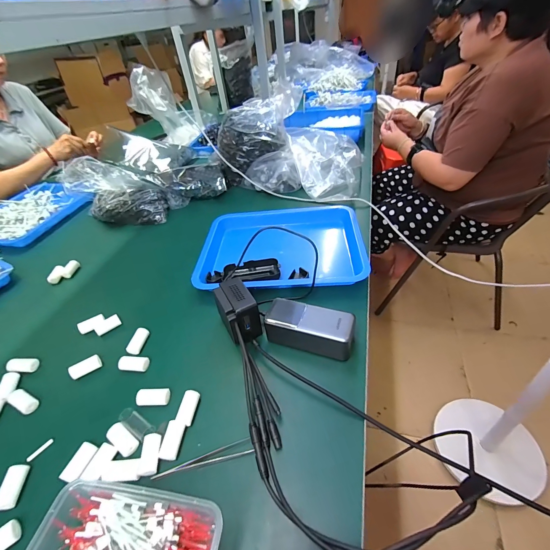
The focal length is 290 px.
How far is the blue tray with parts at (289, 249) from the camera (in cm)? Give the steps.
Endpoints: (192, 271), (370, 263)
True span ≈ 37.9 cm
Apparent span = √((370 - 192)² + (271 - 263)²) = 178 px
Depth = focal length × true span / apparent span = 290 × 37.9 / 178 = 61.7 cm
